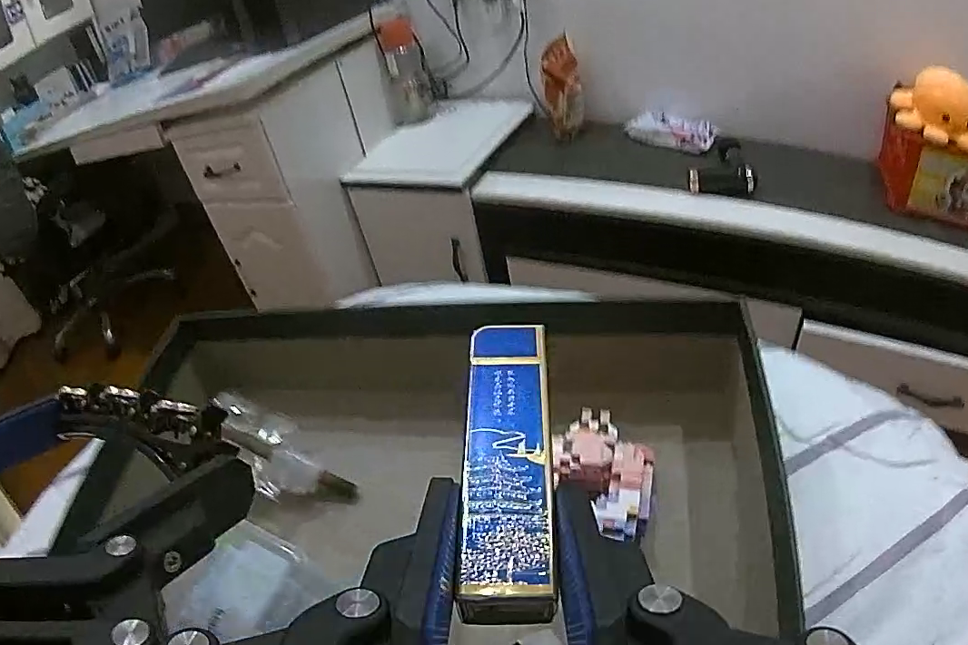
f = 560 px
Quick check: width of the long shiny blue foil-printed carton at 505,552 in centimeters? Answer: ~1.7 cm
The long shiny blue foil-printed carton at 505,552 is how far from the camera in centimeters? Answer: ~10.0 cm
